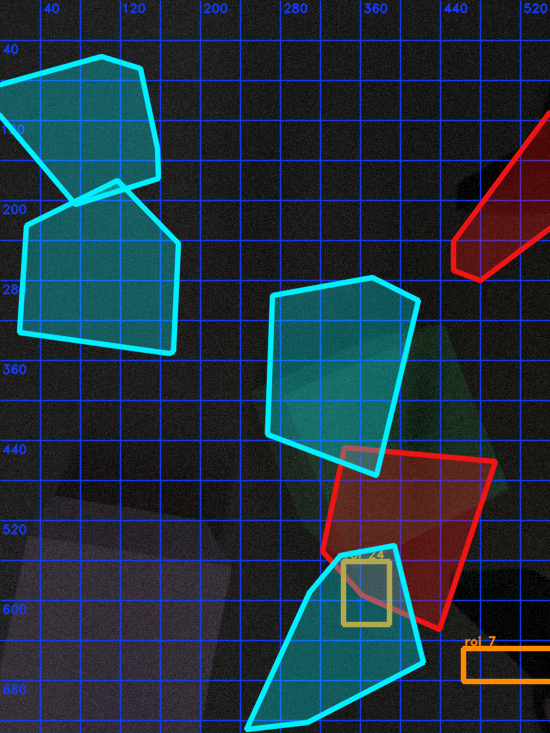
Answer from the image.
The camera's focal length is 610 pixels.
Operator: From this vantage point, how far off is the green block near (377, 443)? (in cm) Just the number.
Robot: 19.5
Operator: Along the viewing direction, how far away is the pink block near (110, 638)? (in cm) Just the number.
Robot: 17.3
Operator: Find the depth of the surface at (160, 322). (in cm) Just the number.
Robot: 24.1
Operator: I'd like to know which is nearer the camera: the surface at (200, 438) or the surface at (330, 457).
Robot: surface at (330, 457)
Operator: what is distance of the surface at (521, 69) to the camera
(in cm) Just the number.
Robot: 28.1
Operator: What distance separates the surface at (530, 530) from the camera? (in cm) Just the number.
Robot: 27.6
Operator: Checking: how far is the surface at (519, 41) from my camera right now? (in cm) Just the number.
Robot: 28.1
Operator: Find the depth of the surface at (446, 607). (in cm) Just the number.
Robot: 26.6
